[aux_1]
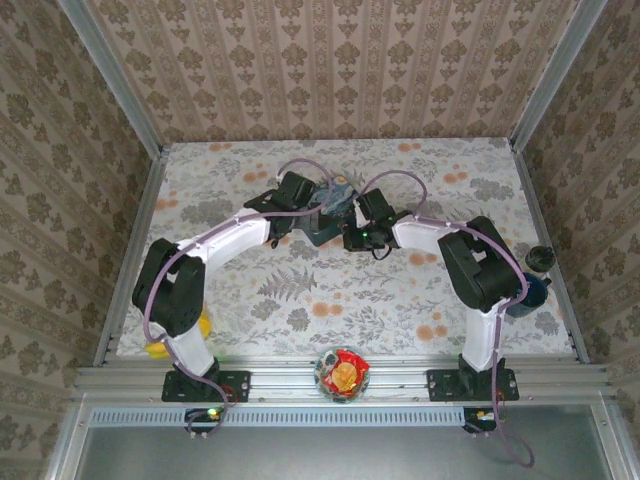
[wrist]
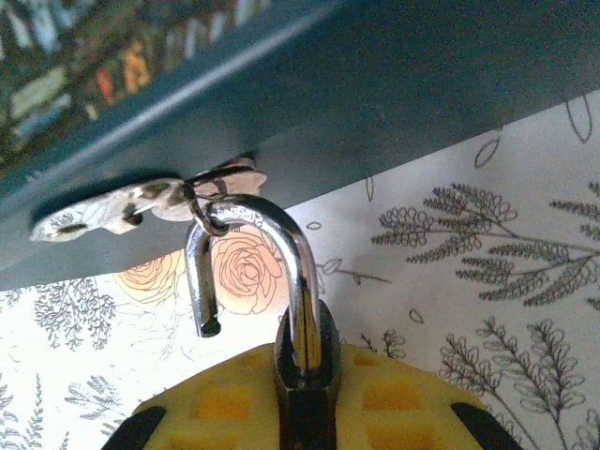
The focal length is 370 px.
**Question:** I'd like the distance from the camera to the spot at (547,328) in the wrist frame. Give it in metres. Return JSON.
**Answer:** {"estimate_m": 0.08}

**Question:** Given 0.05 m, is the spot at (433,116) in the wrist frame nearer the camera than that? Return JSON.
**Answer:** {"estimate": false}

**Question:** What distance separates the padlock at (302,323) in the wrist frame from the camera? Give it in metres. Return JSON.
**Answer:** {"estimate_m": 0.07}

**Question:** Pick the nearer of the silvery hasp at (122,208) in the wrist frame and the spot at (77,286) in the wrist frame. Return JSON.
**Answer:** {"estimate": "silvery hasp at (122,208) in the wrist frame"}

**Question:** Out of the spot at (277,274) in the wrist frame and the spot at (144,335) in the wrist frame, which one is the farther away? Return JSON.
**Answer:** {"estimate": "spot at (144,335) in the wrist frame"}

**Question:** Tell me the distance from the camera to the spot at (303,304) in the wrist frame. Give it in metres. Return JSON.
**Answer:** {"estimate_m": 0.07}

